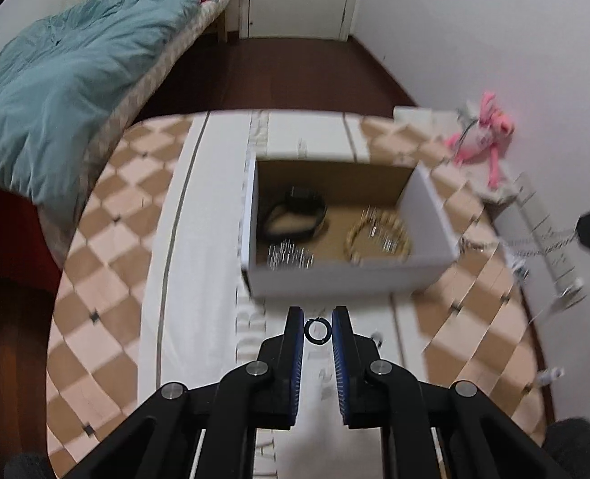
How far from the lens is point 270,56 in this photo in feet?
5.261

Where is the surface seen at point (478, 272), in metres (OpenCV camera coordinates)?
(0.221, 0.040, 0.280)

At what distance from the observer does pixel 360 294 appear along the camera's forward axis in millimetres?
256

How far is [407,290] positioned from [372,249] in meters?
0.058

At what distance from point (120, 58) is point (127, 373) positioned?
558 millimetres

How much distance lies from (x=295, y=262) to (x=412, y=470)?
234mm

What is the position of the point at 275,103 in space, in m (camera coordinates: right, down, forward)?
(-0.102, -0.660, 1.228)

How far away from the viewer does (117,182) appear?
1.046 ft

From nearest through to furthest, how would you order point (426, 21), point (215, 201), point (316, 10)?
point (215, 201) → point (426, 21) → point (316, 10)

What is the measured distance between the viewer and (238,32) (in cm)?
179.3

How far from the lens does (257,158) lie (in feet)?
0.840

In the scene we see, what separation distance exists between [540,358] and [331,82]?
1654mm

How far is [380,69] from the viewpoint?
4.964 ft

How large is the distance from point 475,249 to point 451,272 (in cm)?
5.9

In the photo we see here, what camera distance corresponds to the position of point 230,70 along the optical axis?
143.1cm

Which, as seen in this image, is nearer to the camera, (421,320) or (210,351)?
(210,351)

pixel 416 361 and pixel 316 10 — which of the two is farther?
pixel 316 10

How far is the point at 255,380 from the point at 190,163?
1.085 ft

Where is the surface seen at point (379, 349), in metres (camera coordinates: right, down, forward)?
(0.076, 0.101, 0.231)

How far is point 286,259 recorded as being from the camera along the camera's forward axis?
26.9 centimetres

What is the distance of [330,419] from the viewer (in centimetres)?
19.4

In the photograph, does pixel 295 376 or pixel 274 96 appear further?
pixel 274 96

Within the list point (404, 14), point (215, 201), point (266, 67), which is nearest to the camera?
point (215, 201)
